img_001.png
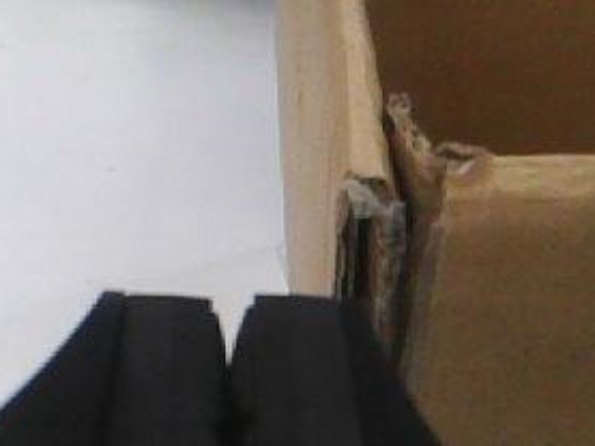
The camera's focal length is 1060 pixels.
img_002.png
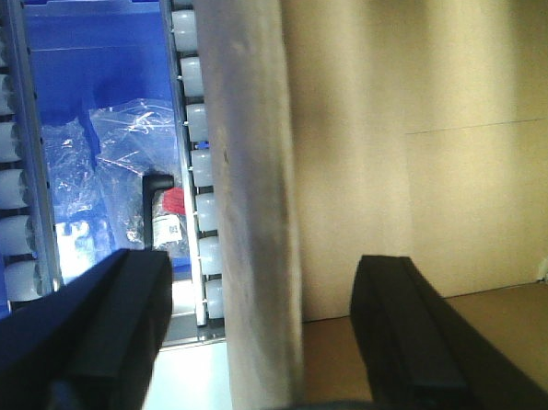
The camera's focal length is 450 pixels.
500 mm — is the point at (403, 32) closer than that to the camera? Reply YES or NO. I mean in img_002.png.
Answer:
YES
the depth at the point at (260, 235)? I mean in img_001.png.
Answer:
553 mm
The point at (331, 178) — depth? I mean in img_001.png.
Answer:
175 mm
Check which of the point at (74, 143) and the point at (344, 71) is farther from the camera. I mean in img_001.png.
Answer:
the point at (74, 143)
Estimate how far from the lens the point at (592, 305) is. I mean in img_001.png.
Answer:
155 mm
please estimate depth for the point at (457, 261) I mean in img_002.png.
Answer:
344 mm
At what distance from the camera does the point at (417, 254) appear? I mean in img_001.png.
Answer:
150 mm
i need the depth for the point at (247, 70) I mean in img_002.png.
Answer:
76 mm
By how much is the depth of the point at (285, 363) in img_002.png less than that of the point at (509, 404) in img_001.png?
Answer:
80 mm
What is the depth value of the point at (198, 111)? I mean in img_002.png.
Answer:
342 mm
